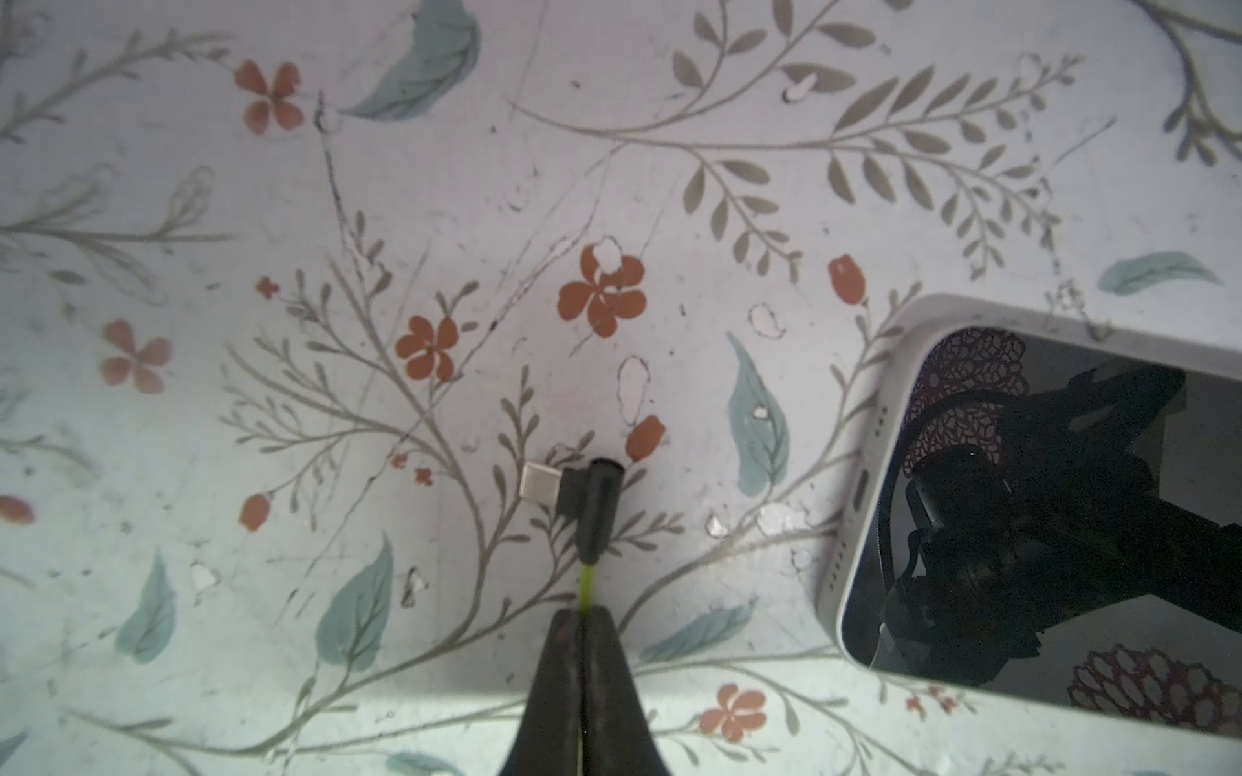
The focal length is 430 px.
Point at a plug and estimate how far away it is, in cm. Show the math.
Position in the image: (576, 491)
Endpoints: (519, 495), (615, 516)
Apparent size = √((615 − 519)² + (516 − 495)²) = 98 px
Actual size ≈ 2.0 cm
Distance = focal length × actual size / apparent size = 430 × 2.0 / 98 = 8.8 cm
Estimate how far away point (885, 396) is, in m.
0.090
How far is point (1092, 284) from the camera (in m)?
0.088
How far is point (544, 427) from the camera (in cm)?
8.9
